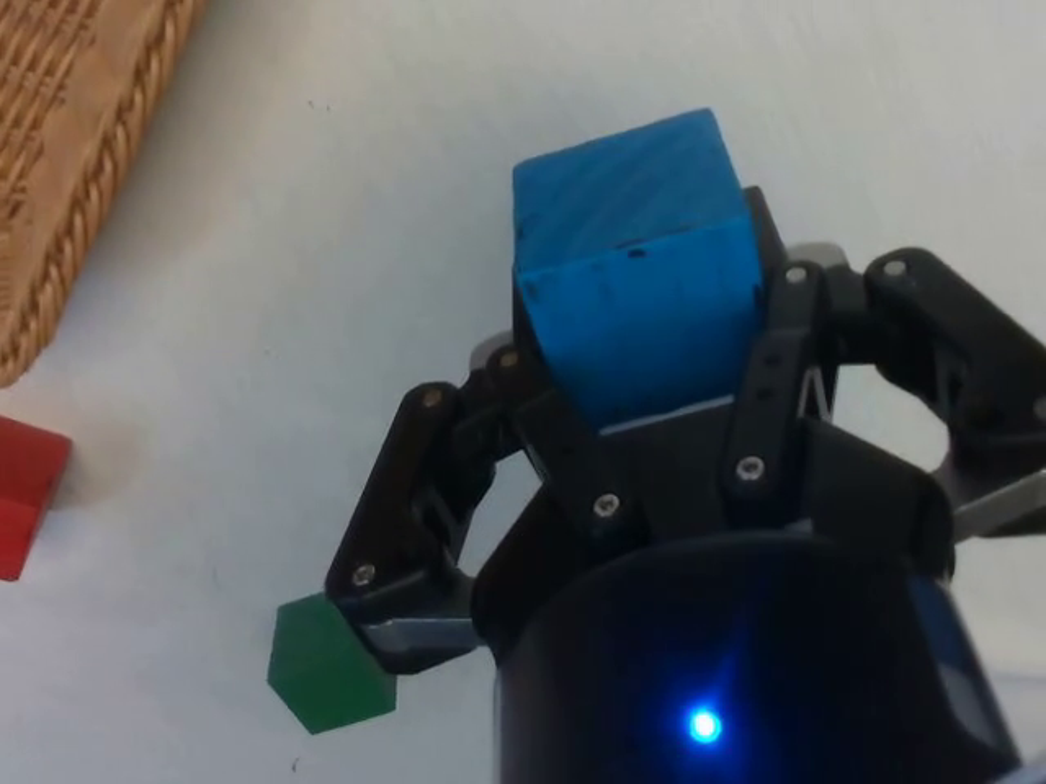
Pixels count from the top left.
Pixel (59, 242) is 0.07 meters above the table.
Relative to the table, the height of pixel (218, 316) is 0.00 meters.
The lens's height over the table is 0.38 meters.
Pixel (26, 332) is 0.07 meters above the table.
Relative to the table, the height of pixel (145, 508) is 0.00 meters.
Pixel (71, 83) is 0.02 meters above the table.
